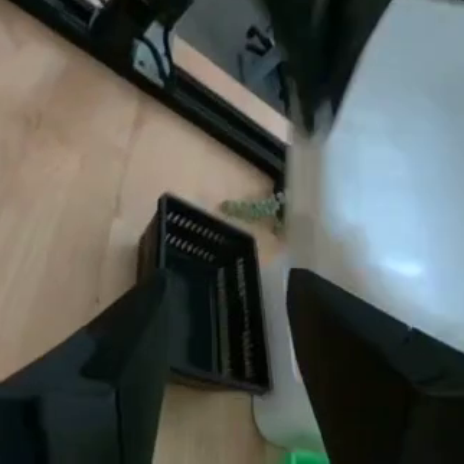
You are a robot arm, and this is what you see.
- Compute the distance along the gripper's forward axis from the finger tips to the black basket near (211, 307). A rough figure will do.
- 0.28 metres.
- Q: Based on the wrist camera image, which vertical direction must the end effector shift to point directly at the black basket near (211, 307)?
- Down.
